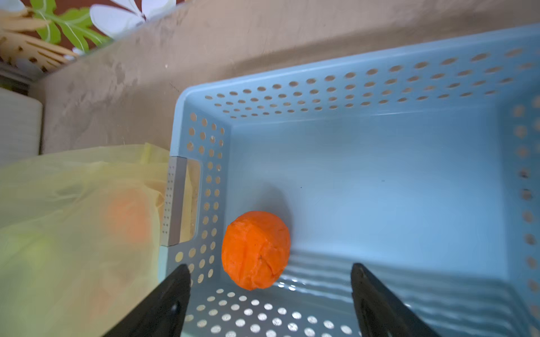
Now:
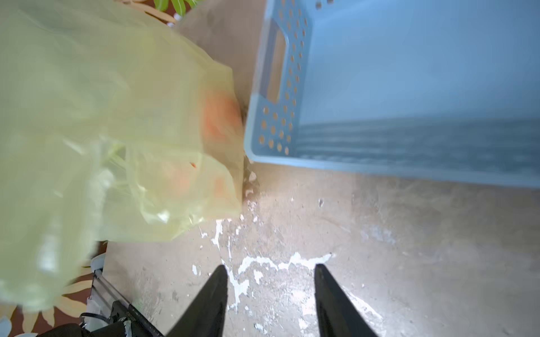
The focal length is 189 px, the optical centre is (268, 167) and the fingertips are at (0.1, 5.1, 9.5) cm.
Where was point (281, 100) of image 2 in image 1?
[198, 230]
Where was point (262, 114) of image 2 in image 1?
[174, 263]
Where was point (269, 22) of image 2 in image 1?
[175, 161]
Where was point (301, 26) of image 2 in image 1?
[217, 138]
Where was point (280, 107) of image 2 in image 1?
[198, 239]
